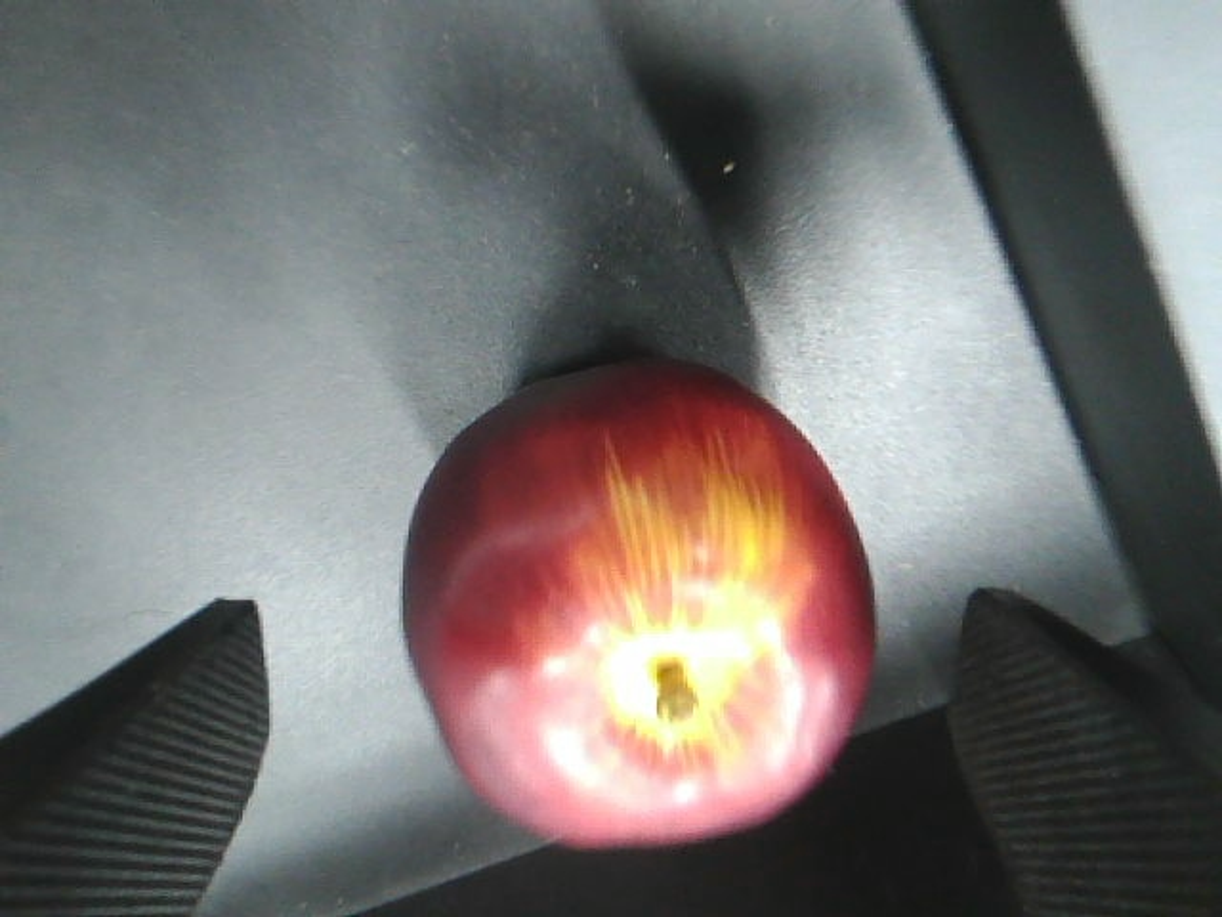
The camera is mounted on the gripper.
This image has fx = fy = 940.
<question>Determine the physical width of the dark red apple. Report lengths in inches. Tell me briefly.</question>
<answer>Around 2.6 in, I'd say.</answer>
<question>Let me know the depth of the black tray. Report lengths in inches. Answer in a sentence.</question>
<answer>It's about 6.9 in away.</answer>
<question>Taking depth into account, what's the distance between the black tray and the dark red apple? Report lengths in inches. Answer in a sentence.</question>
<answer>It comes to 3.9 in.</answer>
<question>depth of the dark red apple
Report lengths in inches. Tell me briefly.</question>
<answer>Somewhere near 4.8 in.</answer>
